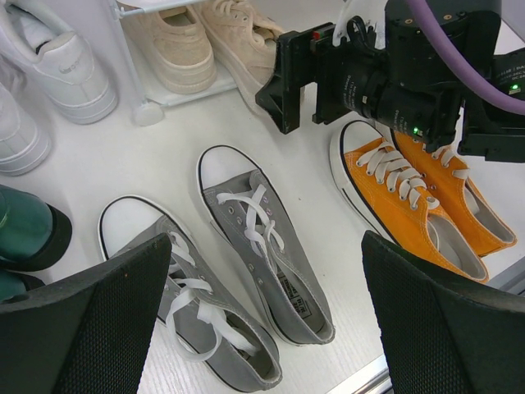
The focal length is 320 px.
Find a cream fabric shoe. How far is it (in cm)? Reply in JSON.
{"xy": [170, 37], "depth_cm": 38.8}
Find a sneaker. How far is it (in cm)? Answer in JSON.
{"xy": [50, 52], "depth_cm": 32.8}
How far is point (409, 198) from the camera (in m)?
0.371
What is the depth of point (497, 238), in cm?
35.6
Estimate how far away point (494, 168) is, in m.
0.481
